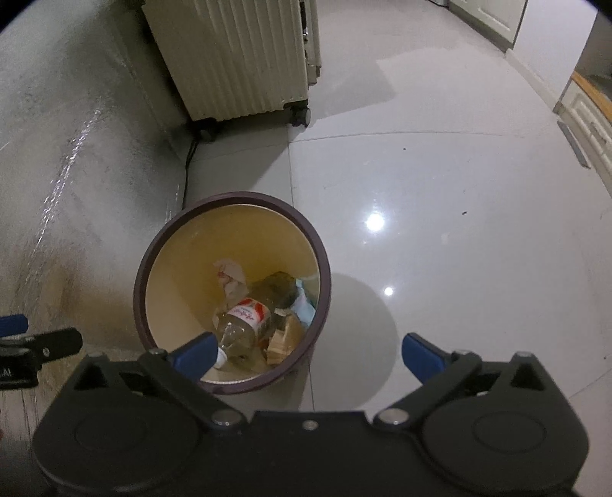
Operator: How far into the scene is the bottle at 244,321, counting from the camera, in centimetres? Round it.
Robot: About 42 cm.
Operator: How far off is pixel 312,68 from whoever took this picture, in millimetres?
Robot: The camera is 792 mm from pixel 312,68.
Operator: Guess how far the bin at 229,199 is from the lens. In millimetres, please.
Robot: It's 354 mm away.
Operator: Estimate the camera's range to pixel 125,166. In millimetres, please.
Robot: The depth is 413 mm.
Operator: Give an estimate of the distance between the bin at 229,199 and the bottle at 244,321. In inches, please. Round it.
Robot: Approximately 7 in.
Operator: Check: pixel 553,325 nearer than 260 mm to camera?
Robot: Nope.
